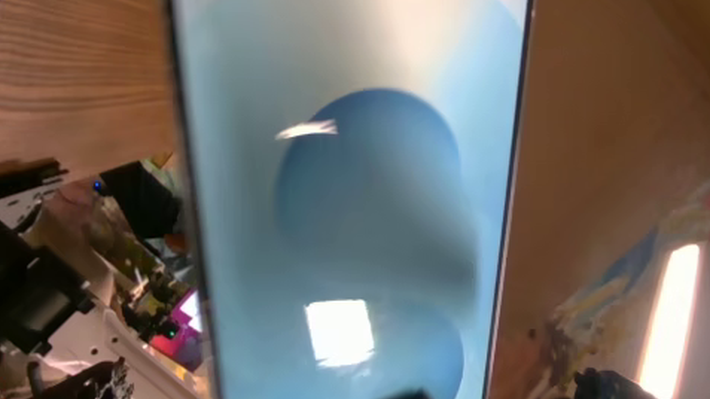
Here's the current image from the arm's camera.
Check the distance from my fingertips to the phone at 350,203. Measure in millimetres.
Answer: About 37 mm
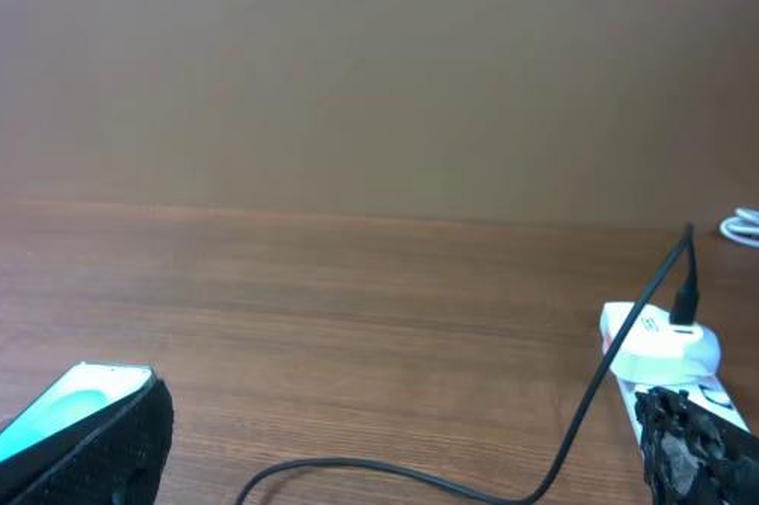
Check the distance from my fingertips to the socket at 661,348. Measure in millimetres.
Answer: About 290 mm
